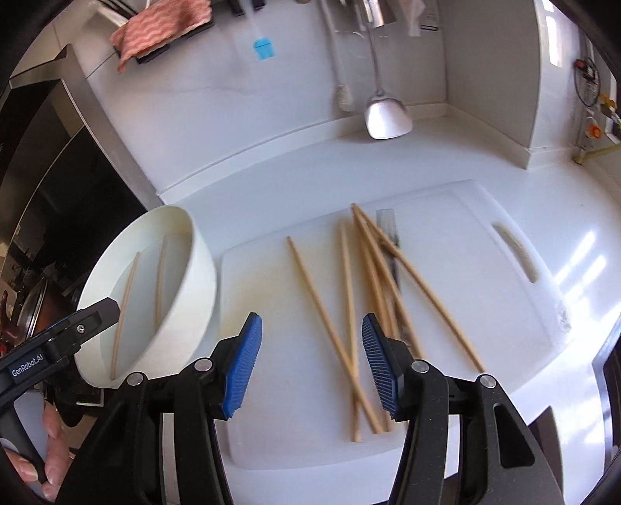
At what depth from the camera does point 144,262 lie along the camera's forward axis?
341mm

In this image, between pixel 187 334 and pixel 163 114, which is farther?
pixel 163 114

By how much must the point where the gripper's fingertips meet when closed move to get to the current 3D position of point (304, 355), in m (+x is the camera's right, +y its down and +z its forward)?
(-0.008, 0.047, 0.081)

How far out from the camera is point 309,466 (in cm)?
14.9

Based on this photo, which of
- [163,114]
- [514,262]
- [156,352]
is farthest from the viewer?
[163,114]

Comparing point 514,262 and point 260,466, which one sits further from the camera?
point 514,262

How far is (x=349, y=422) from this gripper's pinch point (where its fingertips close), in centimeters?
10.5

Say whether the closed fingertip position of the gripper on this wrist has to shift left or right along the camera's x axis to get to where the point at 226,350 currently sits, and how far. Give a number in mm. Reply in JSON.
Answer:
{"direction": "left", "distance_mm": 35}

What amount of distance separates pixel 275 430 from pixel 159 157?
53.3cm

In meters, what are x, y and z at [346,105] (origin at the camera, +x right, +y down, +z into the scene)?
(0.071, -0.328, 0.407)

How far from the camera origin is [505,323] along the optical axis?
6.75 inches

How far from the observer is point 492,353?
0.528 feet

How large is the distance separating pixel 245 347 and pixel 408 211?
0.263m

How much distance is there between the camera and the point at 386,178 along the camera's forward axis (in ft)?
1.122

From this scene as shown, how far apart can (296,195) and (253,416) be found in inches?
12.18

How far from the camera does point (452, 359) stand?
171 millimetres

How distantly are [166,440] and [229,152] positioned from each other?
1.698 ft

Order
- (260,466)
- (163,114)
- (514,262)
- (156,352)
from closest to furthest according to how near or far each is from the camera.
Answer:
(260,466) → (156,352) → (514,262) → (163,114)

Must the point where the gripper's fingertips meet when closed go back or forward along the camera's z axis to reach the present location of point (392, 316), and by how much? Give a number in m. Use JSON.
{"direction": "forward", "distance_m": 0.073}

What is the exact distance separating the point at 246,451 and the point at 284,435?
4.4 centimetres

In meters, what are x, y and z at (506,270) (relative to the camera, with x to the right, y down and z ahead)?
(0.216, 0.006, 0.200)

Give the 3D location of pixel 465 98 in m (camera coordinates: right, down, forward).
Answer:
(0.356, -0.387, 0.366)

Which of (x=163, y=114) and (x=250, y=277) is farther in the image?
(x=163, y=114)

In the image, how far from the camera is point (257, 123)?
1.369 ft

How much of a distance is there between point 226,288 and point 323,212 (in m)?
0.166

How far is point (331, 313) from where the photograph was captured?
0.228 meters

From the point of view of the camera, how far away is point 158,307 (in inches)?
10.72
